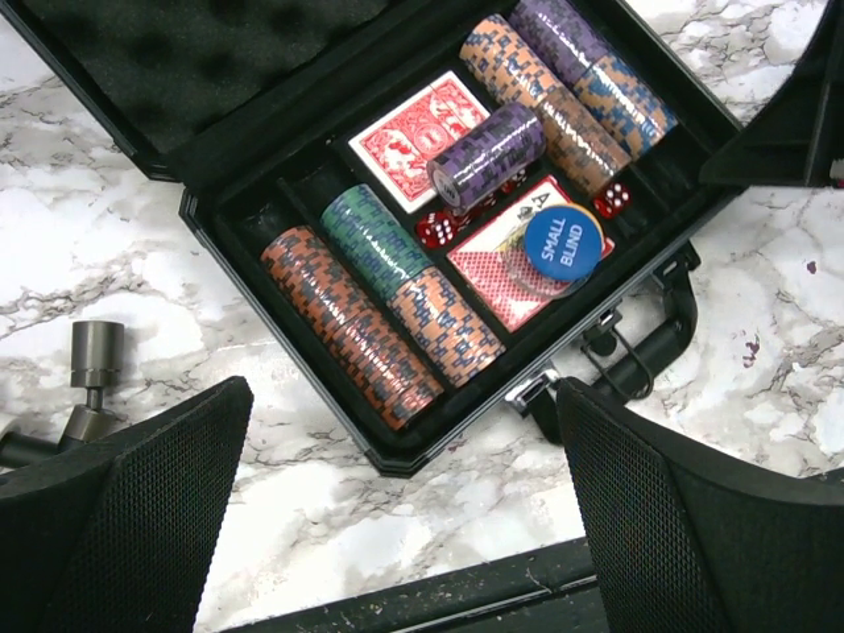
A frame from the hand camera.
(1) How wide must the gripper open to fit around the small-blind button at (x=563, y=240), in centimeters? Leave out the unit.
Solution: 5
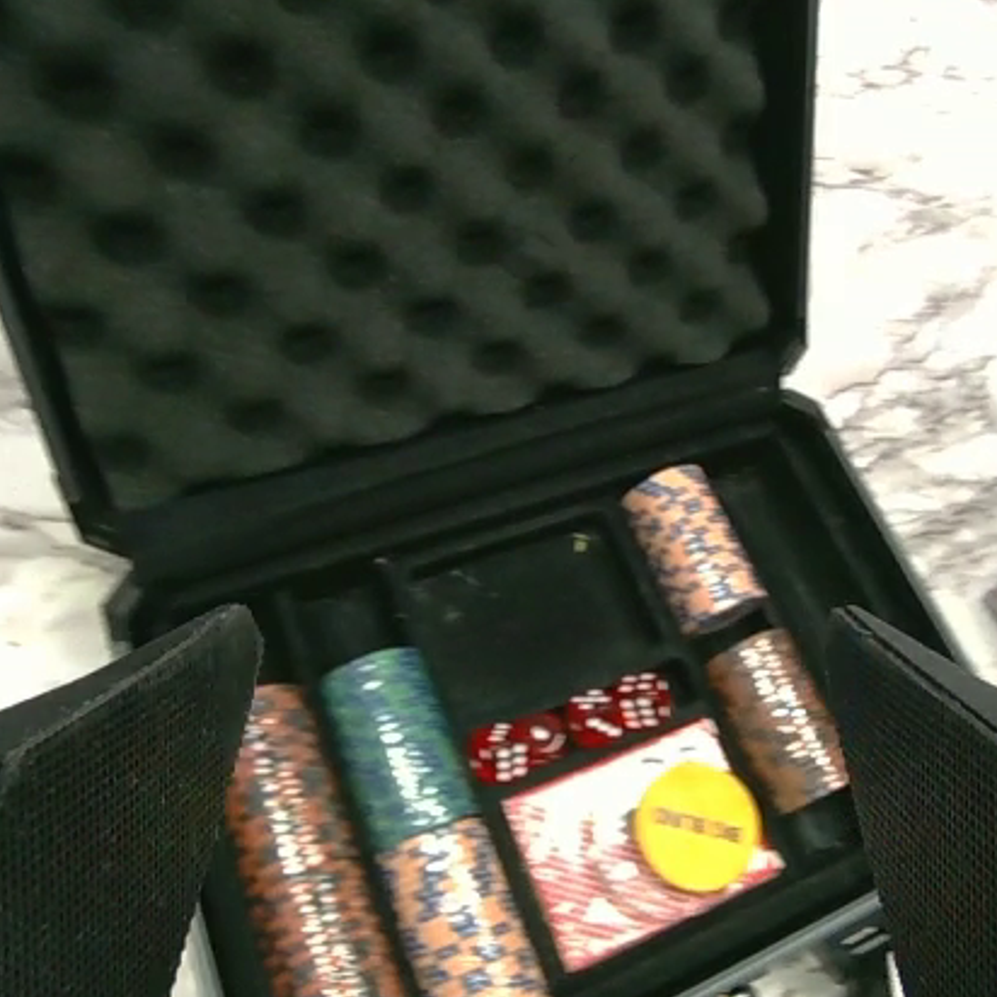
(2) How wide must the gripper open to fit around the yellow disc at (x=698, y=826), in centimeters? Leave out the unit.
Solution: 5
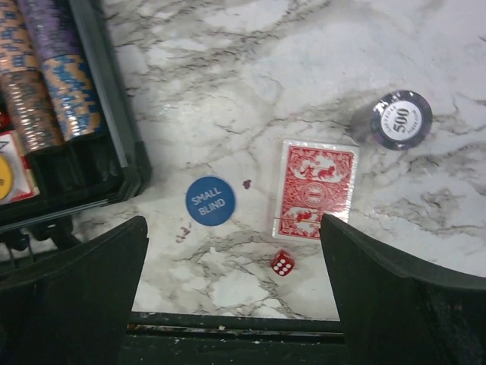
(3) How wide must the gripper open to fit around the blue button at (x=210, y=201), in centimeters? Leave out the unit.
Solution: 5
